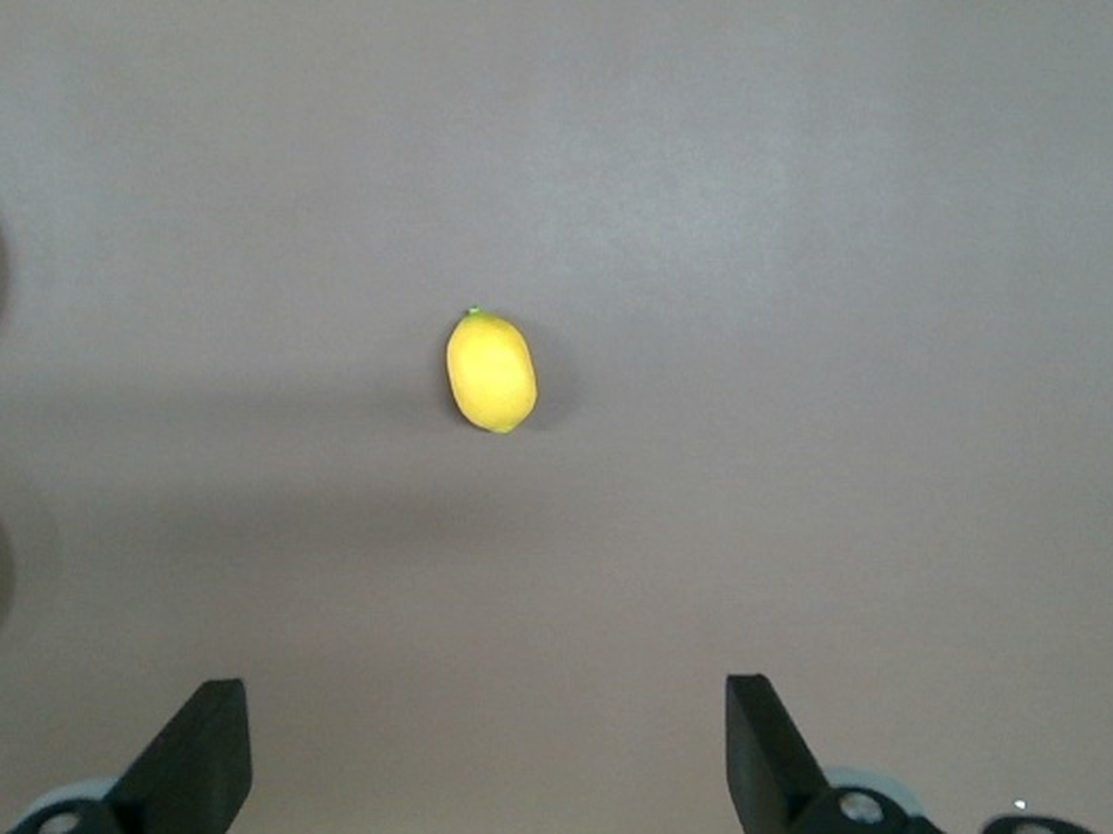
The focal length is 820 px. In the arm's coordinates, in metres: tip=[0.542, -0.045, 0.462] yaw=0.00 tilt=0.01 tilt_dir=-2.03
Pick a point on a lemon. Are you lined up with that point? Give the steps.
Lemon: at (492, 379)
Where the gripper would land: (525, 401)
Gap right in the picture ≈ -0.023 m
Gap up in the picture ≈ 0.017 m
Picture right, in the arm's axes = (cos(yaw), sin(yaw)) = (cos(0.00), sin(0.00)) = (1.000, 0.000)
Picture up, in the arm's axes = (-sin(yaw), cos(yaw)) = (0.000, 1.000)
Move = gap right × picture right + gap up × picture up = -0.023 × (1.000, 0.000) + 0.017 × (0.000, 1.000) = (-0.023, 0.017) m
New position = tip + move = (0.542, -0.045) + (-0.023, 0.017) = (0.519, -0.028) m
Length of the move = √((-0.023)² + 0.017²) = 0.029 m
Lined up (within 0.02 m)? 0.029 ≥ 0.02, so no
